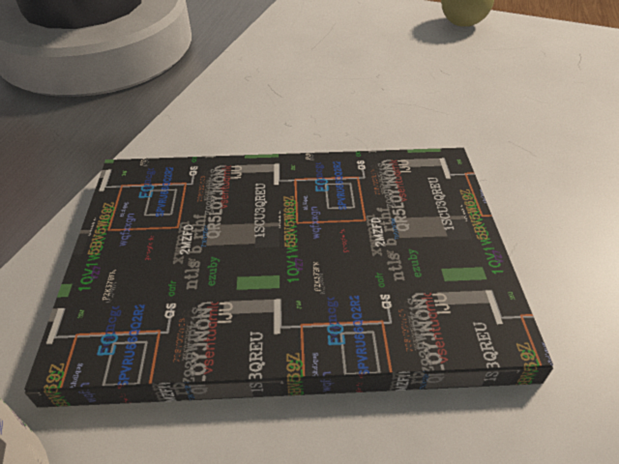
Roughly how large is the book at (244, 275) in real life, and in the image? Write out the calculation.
True size ~ 19.5 cm
Edges: (61, 284), (511, 263)
Size in pixels = sqrt((511 - 61)**2 + (284 - 263)**2) = 450 px
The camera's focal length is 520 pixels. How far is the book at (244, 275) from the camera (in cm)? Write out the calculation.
Distance = focal length * true size / size in pixels = 520 * 19.5 / 450 = 22.5 cm
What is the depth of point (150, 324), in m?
0.21
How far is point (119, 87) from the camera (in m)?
0.35
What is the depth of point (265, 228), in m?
0.24
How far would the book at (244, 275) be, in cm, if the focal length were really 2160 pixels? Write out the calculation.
Distance = focal length * true size / size in pixels = 2160 * 19.5 / 450 = 93.6 cm
